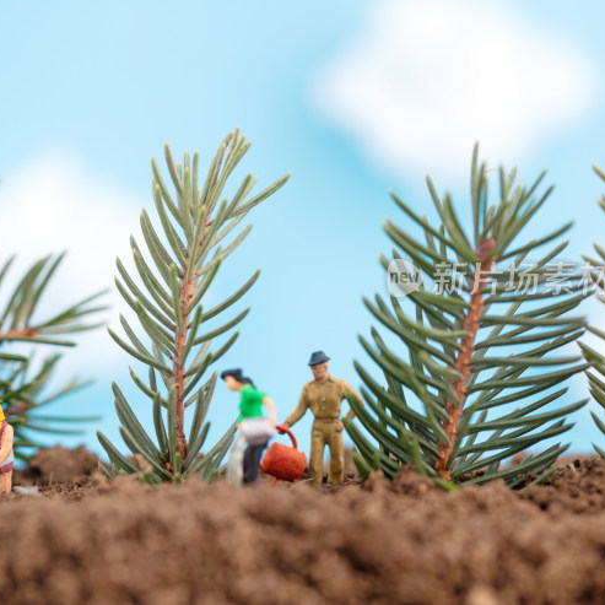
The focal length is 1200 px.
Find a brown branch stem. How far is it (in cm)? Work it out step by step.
Position in the image: (179, 350)
Edge pixels: (174, 473), (206, 215)
Size in pixels = √((206 - 174)² + (473 - 215)²) = 260 px
Physical size ≈ 3.9 cm
Distance from the camera = focal length × physical size / size in pixels = 1200 × 3.9 / 260 = 18.0 cm
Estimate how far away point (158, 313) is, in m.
0.183
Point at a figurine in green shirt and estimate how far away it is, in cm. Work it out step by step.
Position in the image: (252, 421)
Edge pixels: (242, 369), (259, 476)
Size in pixels = √((259 - 242)² + (476 - 369)²) = 108 px
Physical size ≈ 1.6 cm
Distance from the camera = focal length × physical size / size in pixels = 1200 × 1.6 / 108 = 17.8 cm
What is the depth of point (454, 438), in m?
0.176
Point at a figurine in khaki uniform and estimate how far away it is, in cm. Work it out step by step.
Position in the image: (324, 417)
Edge pixels: (320, 351), (330, 482)
Size in pixels = √((330 - 320)² + (482 - 351)²) = 131 px
Physical size ≈ 2.1 cm
Distance from the camera = focal length × physical size / size in pixels = 1200 × 2.1 / 131 = 19.2 cm
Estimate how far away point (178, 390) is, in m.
0.182
